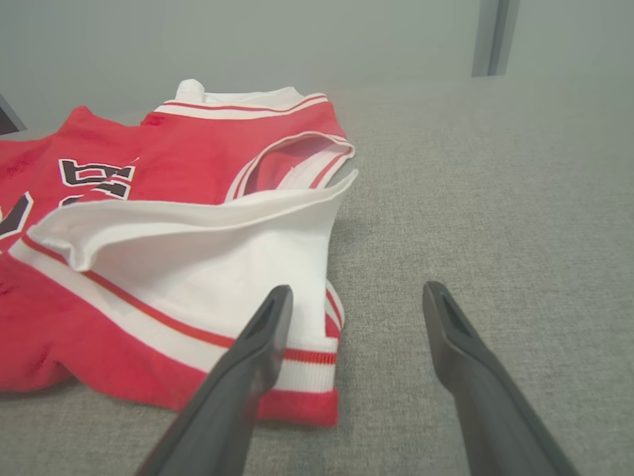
Of the spot at pixel (627, 191) and the garment at (128, 264), the camera is closer to the garment at (128, 264).
The spot at pixel (382, 421) and the garment at (128, 264) sit about 4.5 inches from each other.
From the viewpoint of this photo, the spot at pixel (590, 334) is 4.6 inches away.
